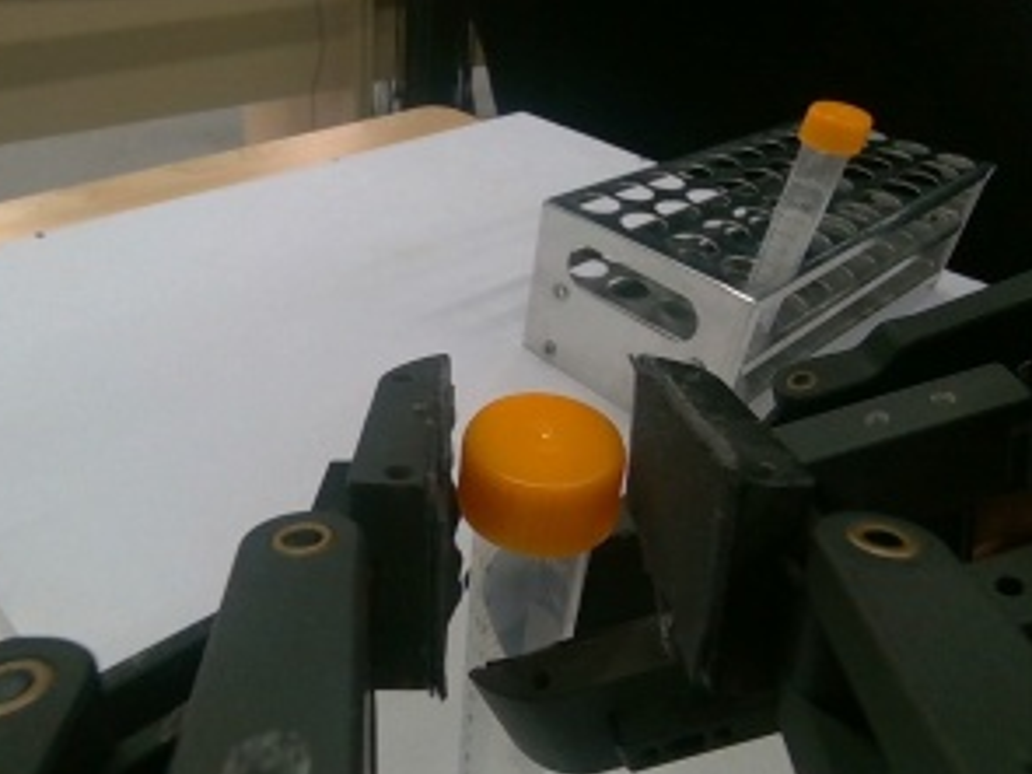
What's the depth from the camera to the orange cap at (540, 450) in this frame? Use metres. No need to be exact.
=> 0.09 metres.
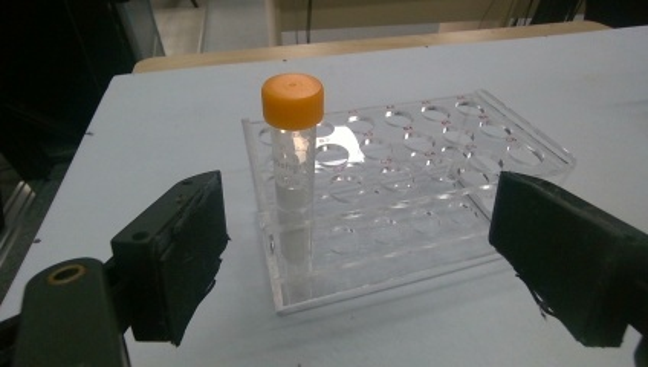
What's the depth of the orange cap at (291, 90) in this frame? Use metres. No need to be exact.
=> 0.11 metres.
